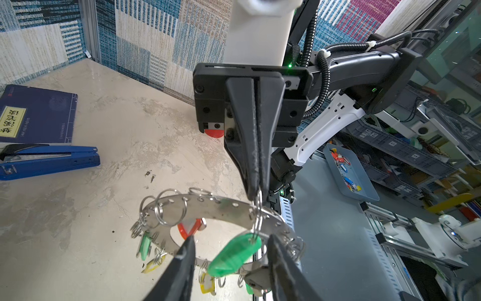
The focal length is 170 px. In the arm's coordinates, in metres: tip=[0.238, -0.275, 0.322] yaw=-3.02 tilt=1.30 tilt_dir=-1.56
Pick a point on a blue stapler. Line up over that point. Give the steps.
Blue stapler: at (49, 161)
Going straight down, the gripper lands: below the image
Error right in the image ≈ -0.283 m
Error up in the image ≈ 0.197 m
Image right, in the arm's axes = (cos(yaw), sin(yaw)) = (cos(-3.02), sin(-3.02)) = (-0.993, -0.121)
Image up, in the arm's axes = (-sin(yaw), cos(yaw)) = (0.121, -0.993)
Move = error right · image right + error up · image up = -0.283 · (-0.993, -0.121) + 0.197 · (0.121, -0.993) = (0.305, -0.161) m
New position = tip + move = (0.238, -0.275) + (0.305, -0.161) = (0.543, -0.436) m
Distance to move = √(0.305² + (-0.161)²) = 0.345 m
Lined up to begin with (within 0.02 m)? 0.345 ≥ 0.02, so no
